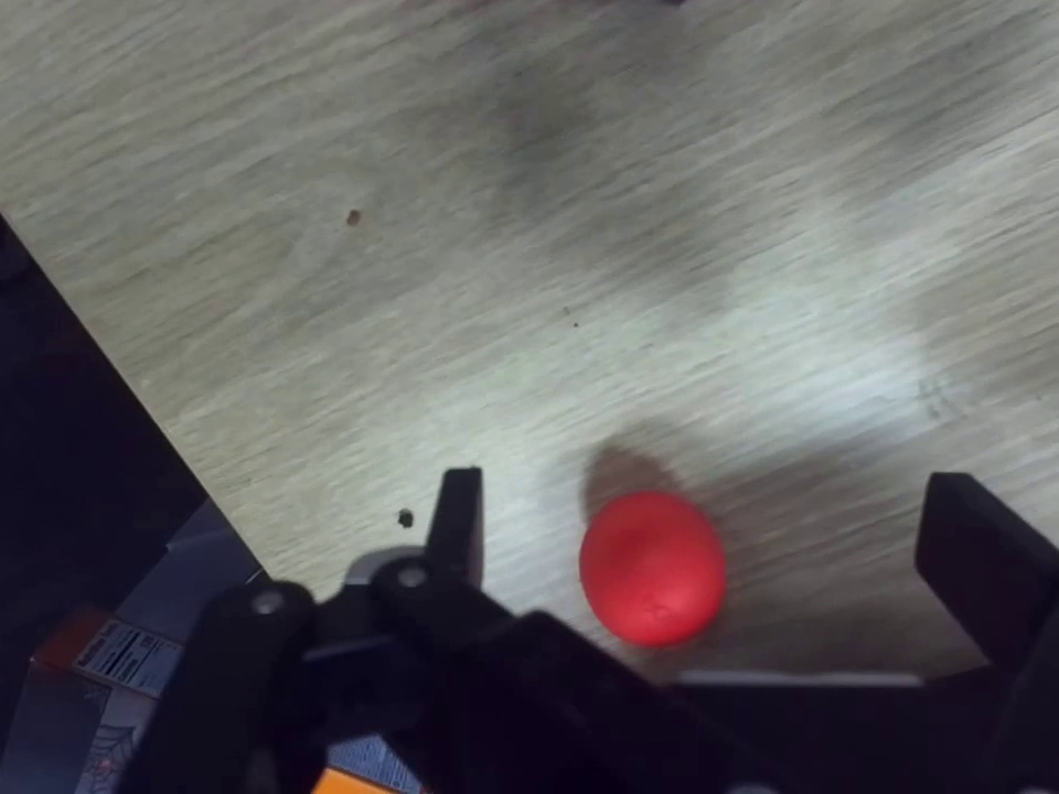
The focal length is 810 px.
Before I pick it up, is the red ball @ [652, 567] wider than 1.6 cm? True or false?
true

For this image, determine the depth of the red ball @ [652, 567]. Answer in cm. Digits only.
20.6

